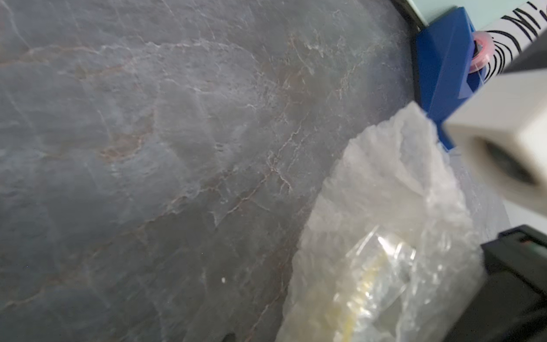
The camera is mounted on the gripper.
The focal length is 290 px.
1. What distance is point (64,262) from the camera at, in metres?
About 0.085 metres.
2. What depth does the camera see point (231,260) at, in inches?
About 4.7 inches.
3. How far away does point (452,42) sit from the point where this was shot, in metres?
About 0.313 metres.
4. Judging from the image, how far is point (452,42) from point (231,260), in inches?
About 13.3 inches.
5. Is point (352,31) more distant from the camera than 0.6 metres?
Nope.
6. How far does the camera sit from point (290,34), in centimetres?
About 18.5 centimetres.
